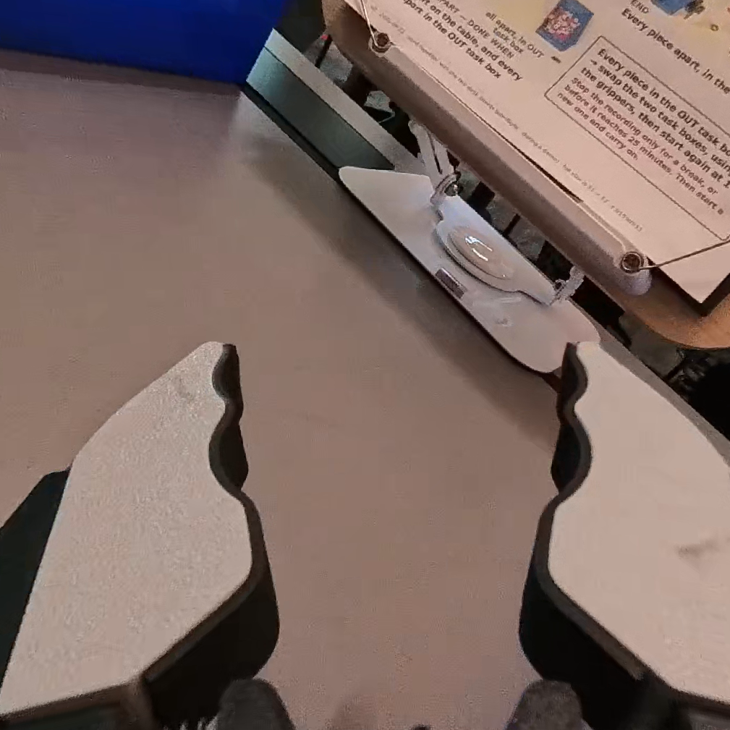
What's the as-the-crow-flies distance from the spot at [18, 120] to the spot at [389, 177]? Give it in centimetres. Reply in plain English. That's roughly 28.2 cm.
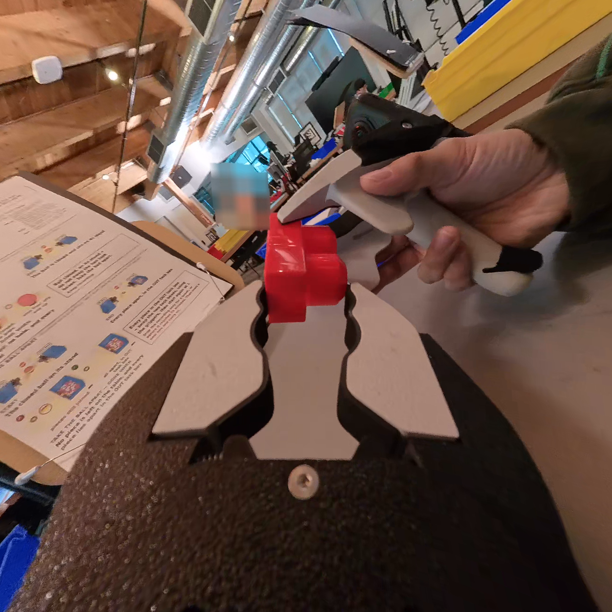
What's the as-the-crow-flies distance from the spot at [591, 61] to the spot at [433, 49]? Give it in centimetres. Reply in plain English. That's roughly 595.9 cm.
